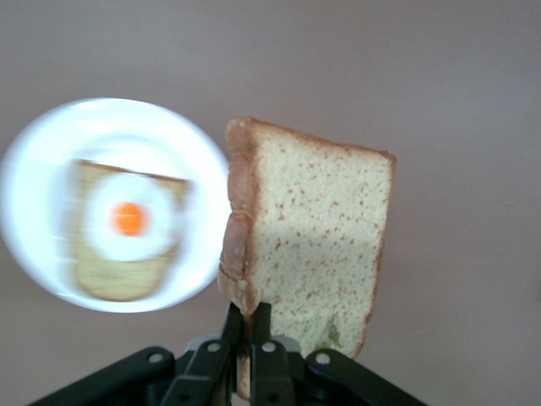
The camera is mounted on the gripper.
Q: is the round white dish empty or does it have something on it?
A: it has something on it.
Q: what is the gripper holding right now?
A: it's holding a slice of bread.
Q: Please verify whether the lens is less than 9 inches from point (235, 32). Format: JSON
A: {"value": false}
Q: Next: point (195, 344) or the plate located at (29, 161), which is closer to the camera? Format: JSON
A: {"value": "point (195, 344)"}
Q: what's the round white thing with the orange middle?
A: a fried egg
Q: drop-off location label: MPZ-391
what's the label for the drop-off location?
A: MPZ-391
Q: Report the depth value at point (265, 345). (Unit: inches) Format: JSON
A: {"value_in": 5}
